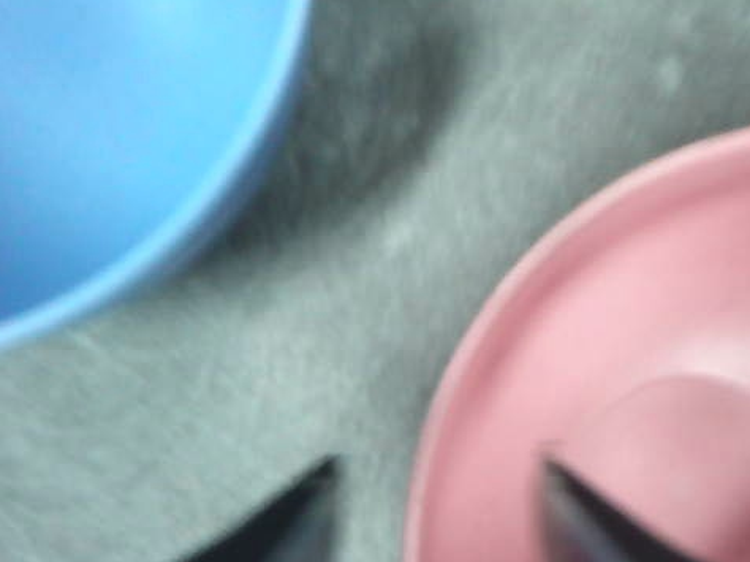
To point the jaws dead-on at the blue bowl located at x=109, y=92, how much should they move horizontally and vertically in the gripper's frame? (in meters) 0.09 m left, 0.06 m up
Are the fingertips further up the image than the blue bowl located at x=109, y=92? no
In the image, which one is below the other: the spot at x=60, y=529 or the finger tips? the spot at x=60, y=529
